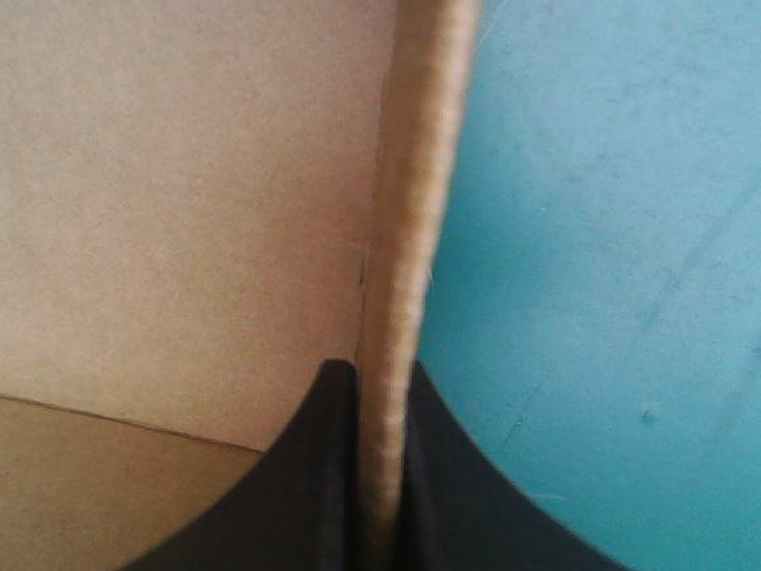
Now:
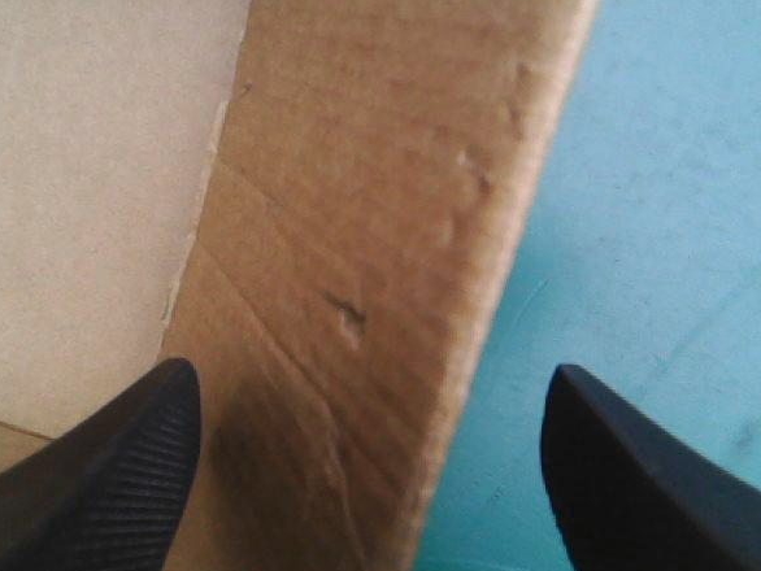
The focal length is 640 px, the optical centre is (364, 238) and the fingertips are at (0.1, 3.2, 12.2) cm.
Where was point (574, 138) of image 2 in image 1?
[562, 54]
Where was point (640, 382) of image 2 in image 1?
[653, 297]
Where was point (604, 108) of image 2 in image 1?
[588, 20]
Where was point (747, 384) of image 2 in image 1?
out of view
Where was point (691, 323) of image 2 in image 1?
[700, 232]
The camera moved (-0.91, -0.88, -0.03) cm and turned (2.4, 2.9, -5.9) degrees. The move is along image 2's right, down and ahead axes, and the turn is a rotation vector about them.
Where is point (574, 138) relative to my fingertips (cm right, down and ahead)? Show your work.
Match in image 1: (562, 54)
Lens distortion: small
With the camera's turn undone = (562, 54) rotated by (-2.4, -2.9, 5.9) degrees = (541, 104)
Shift in y = 104 - 138 = -34 px
Pixels from centre = 104 - 238 = -134 px
Depth = (focal length * move down - pixels from centre * move ahead) / shift = (640 * (-0.88) - (-134) * (-0.03)) / (-34) = (-563.2 - 4.02) / (-34) = -567.22 / (-34) = 16.7 cm
Right of the camera = (x - centre x) * depth / focal length = (574 - 364) * 16.7 / 640 = 5.5 cm
Down from the camera = (y - centre y) * depth / focal length = (138 - 238) * 16.7 / 640 = -2.6 cm
Offset = (right, down, depth) - fingertips = (5.5, -2.6, 16.7) - (0.1, 3.2, 12.2) = (5.4, -5.8, 4.5) cm
Between the fingers? no
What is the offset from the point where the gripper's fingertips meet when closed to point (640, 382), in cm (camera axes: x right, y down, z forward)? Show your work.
Match in image 1: (653, 297)
Lens distortion: small
With the camera's turn undone = (653, 297) rotated by (-2.4, -2.9, 5.9) degrees = (608, 350)
Shift in x = 608 - 640 = -32 px
Pixels from centre = 608 - 364 = 244 px
Depth = (focal length * move right - pixels from centre * move ahead) / shift = (640 * (-0.91) - 244 * (-0.03)) / (-32) = (-582.4 - (-7.32)) / (-32) = -575.08 / (-32) = 18.0 cm
Right of the camera = (x - centre x) * depth / focal length = (640 - 364) * 18.0 / 640 = 7.8 cm
Down from the camera = (y - centre y) * depth / focal length = (382 - 238) * 18.0 / 640 = 4.0 cm
Offset = (right, down, depth) - fingertips = (7.8, 4.0, 18.0) - (0.1, 3.2, 12.2) = (7.7, 0.8, 5.8) cm
Between the fingers? no
